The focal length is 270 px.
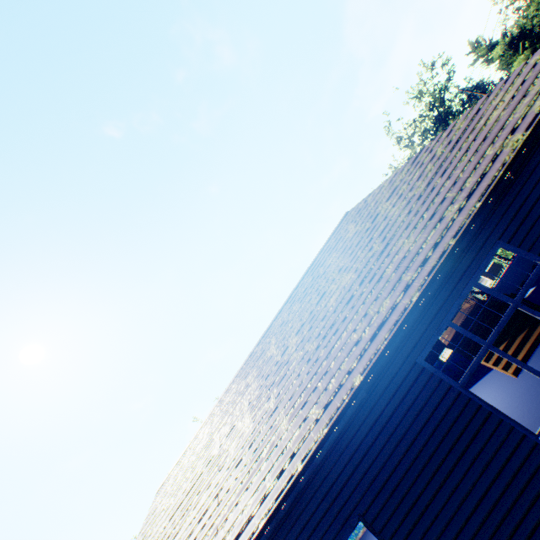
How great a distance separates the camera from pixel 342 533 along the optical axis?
505 centimetres

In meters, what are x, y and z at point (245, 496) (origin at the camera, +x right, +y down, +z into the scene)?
(-0.57, 5.34, 6.37)

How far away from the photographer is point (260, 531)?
538 cm

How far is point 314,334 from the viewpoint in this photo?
26.6 ft

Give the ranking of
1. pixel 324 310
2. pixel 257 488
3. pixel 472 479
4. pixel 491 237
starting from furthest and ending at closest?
pixel 324 310 → pixel 257 488 → pixel 491 237 → pixel 472 479

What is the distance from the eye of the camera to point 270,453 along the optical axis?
6531 millimetres

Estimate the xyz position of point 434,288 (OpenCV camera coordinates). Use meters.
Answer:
(3.15, 0.36, 5.16)

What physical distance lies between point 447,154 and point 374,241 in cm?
305

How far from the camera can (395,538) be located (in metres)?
4.75

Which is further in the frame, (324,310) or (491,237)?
(324,310)

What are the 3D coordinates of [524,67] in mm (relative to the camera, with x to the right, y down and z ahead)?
(6463, -5134, 6859)

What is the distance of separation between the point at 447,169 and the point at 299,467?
316 inches

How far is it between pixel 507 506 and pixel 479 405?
1.47 meters

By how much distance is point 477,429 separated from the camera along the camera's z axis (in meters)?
4.71

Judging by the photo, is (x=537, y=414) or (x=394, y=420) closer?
(x=394, y=420)

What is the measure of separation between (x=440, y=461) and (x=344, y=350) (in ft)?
8.28

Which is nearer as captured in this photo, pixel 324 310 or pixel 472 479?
pixel 472 479

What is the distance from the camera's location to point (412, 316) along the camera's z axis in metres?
5.17

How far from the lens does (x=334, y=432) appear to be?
5.16 meters

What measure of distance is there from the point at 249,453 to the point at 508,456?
5.68 m

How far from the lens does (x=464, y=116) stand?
316 inches

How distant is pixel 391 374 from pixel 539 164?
5154mm

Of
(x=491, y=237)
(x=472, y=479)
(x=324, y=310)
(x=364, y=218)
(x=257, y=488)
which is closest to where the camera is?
(x=472, y=479)
